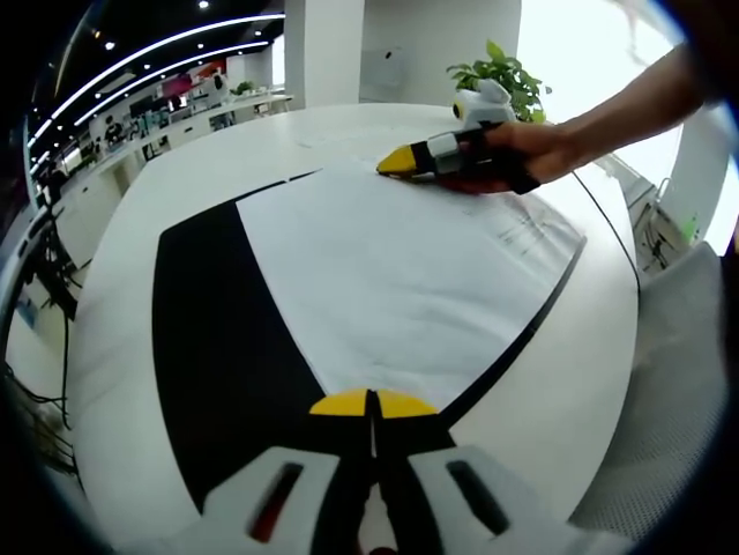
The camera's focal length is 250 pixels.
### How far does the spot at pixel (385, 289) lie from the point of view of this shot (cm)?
About 16.9 cm

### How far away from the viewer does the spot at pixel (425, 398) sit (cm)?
About 11.9 cm

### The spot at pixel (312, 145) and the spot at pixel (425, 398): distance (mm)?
About 457 mm

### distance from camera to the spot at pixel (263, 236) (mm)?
About 209 mm

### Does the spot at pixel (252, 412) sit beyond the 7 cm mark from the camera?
Yes

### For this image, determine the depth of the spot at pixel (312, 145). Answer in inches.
About 16.2 in

